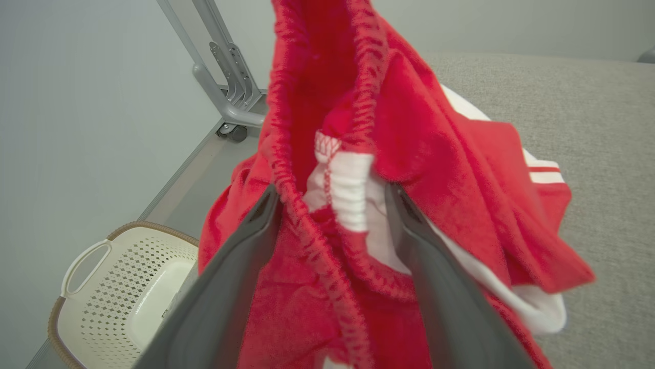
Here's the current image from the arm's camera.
Give the depth of the caster at (238, 133) relative to the camera. Tell me briefly. -> The caster at (238, 133) is at a depth of 0.796 m.
More than 0.2 m between the camera and the spot at pixel (455, 75)? -> Yes
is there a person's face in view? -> no, none visible
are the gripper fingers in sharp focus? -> no, they look blurry
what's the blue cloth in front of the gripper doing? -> the cloth is actually red with white parts, and it's bunched up between the gripper's fingers.
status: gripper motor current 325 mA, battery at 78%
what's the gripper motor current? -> 325 mA
What depth does the camera see the cream perforated basket at (103, 287) at? Answer in a sentence. -> From the viewpoint of this photo, the cream perforated basket at (103, 287) is 0.491 m away.
